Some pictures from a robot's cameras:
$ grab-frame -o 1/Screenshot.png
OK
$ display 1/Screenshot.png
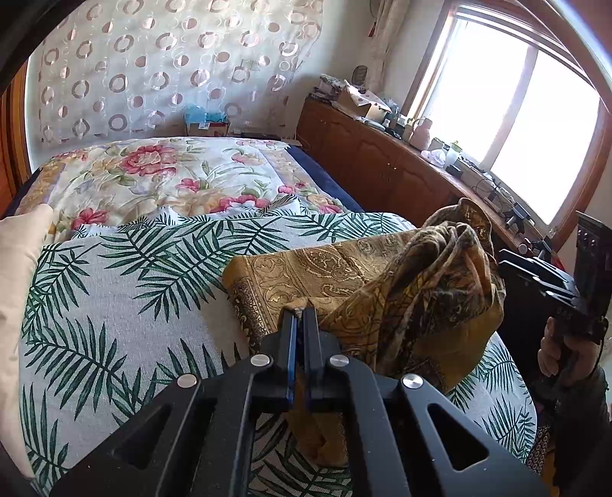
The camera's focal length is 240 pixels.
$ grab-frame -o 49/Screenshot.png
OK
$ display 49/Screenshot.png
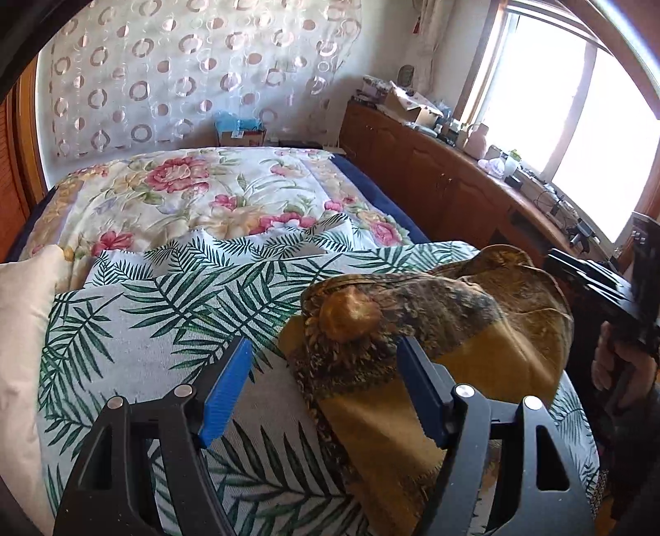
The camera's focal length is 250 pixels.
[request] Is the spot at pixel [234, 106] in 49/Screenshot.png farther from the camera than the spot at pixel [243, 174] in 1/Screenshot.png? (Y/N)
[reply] Y.
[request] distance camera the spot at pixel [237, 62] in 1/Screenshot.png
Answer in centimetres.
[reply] 120.2
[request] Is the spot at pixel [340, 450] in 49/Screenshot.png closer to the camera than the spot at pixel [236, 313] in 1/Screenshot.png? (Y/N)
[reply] Y.
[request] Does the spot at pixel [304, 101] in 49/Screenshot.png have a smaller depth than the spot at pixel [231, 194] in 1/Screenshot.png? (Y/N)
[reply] N.
